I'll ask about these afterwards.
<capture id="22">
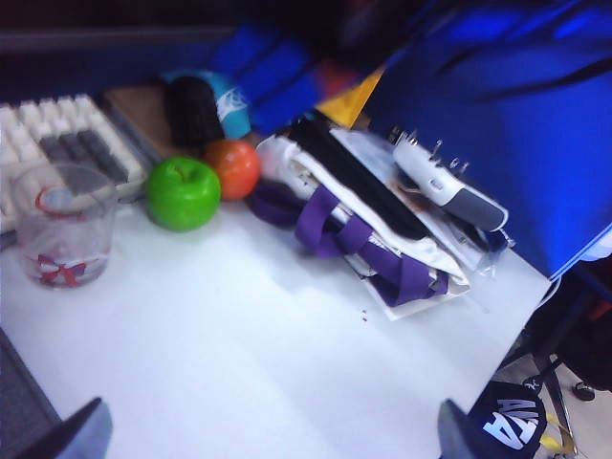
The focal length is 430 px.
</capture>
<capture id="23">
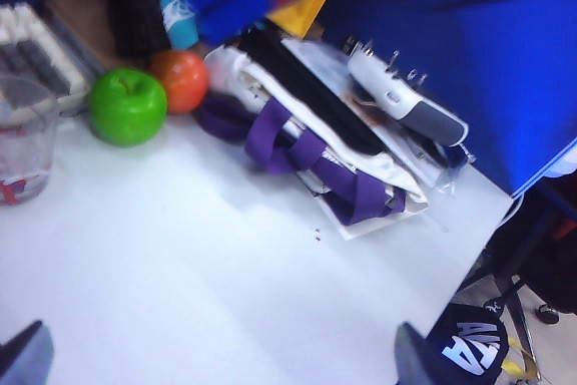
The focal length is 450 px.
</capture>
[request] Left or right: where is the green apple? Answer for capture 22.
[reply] left
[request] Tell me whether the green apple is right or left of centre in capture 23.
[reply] left
